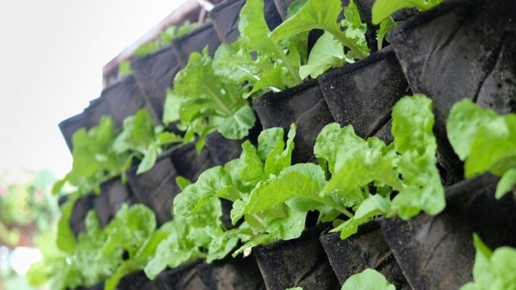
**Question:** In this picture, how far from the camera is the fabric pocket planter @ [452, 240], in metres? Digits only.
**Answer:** 1.21

